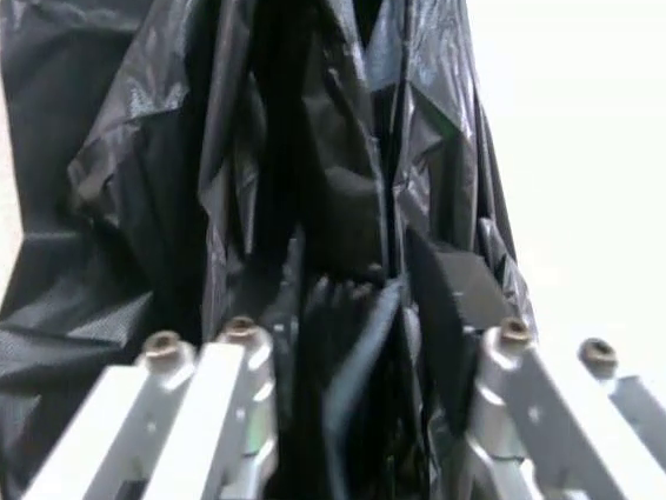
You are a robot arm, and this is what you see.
how far between the point at (517, 93) and the point at (564, 46)
Report lengths in mm. A rough figure will do.
52 millimeters
depth of the point at (574, 15)
Report lengths in mm. A rough figure will do.
316 millimeters
How far from the point at (511, 113) is the point at (532, 94)? Report lengths in mm. A rough figure will do.
23 millimeters
Quick one: depth of the point at (517, 93)? Report lengths in mm. A rough figure will do.
312 millimeters
